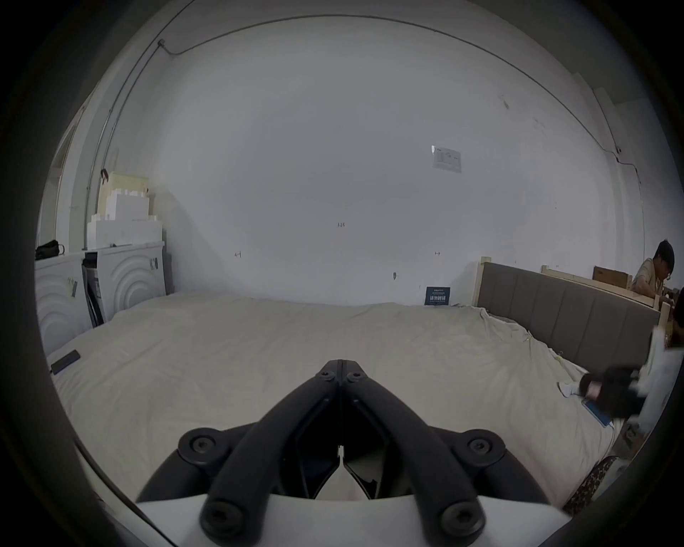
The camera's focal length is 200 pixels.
lens-to-point at (x=511, y=229) distance - 1159 millimetres
the point at (x=379, y=199) z distance from camera - 1132 millimetres
est. distance the point at (x=511, y=229) to the point at (x=450, y=289) - 720 millimetres
the point at (x=244, y=327) distance from viewpoint - 750 millimetres
estimated 3D distance, the point at (x=304, y=150) to the point at (x=244, y=327) - 1044 millimetres
farther from viewpoint the point at (x=463, y=297) vs the point at (x=304, y=150) - the point at (x=463, y=297)
